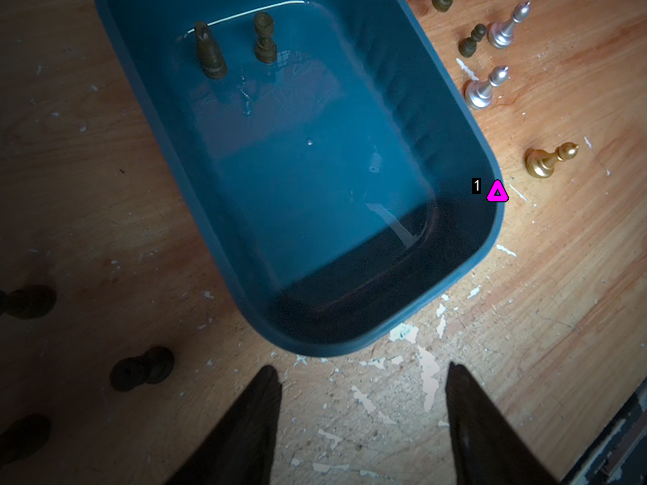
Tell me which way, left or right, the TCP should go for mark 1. Confirmed: right.
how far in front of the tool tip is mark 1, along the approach Something like 10 cm.
